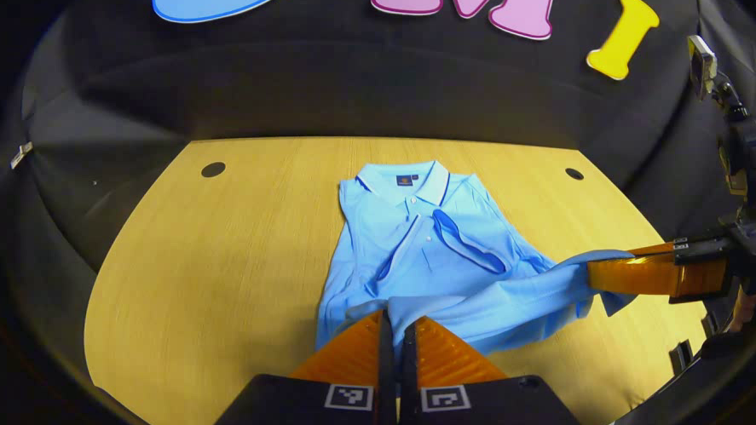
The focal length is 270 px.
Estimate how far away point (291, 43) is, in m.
0.367
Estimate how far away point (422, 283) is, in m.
0.310
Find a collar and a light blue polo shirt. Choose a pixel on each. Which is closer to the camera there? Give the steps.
Collar: at (378, 174), depth ≈ 45.8 cm
Light blue polo shirt: at (434, 259), depth ≈ 34.3 cm
Comparison: 34.3 < 45.8
Closer to the camera: light blue polo shirt
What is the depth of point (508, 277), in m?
0.322
